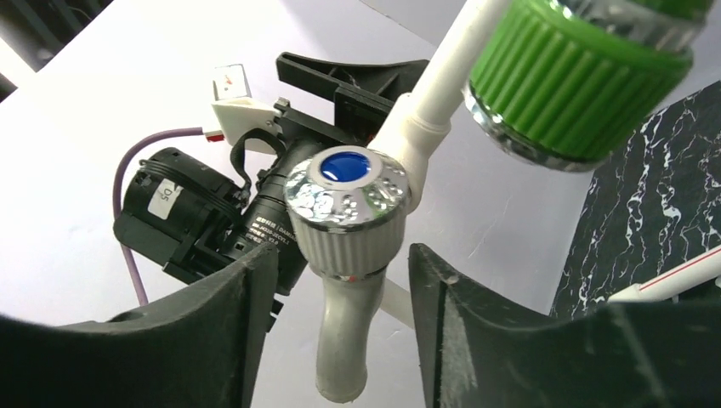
teleop check: sideways distance from claw to the green knob at (571, 81) (centimeters)? Use a full sentence.
Answer: In the left-right direction, the green knob at (571, 81) is displaced from the claw by 4.6 cm right.
Please estimate the fingertips' distance from the pipe at (695, 272). (in centimeters) Use a full sentence.
Answer: The gap between the jaw tips and the pipe at (695, 272) is about 44.8 cm.
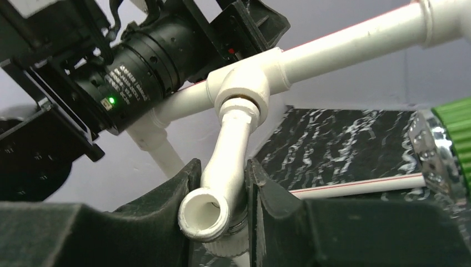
teleop check: sideways distance from claw to the green knob at (452, 112) (centimeters)? Use a full sentence.
Answer: In the left-right direction, the green knob at (452, 112) is displaced from the claw by 8.2 cm right.
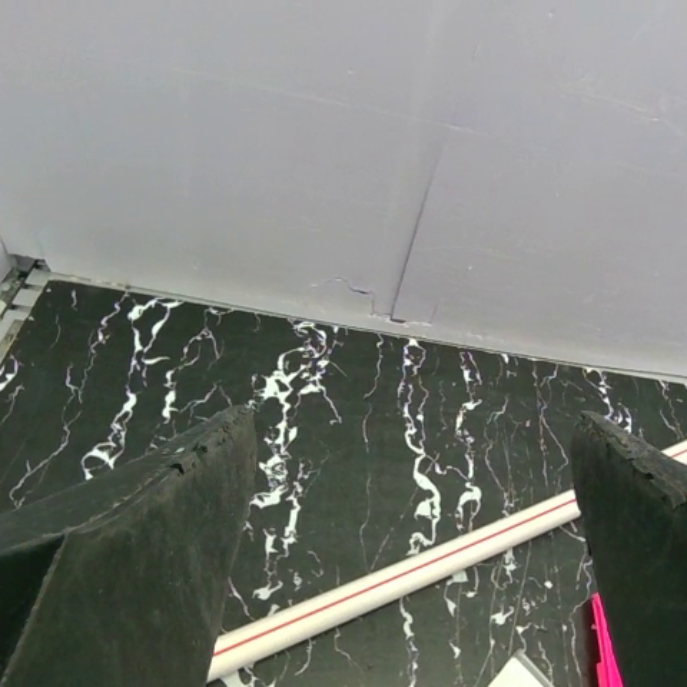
teleop check: sideways distance from claw to the pipe at (319, 614) (centimeters)? Use a full sentence.
Answer: In the left-right direction, the pipe at (319, 614) is displaced from the claw by 7.1 cm left.
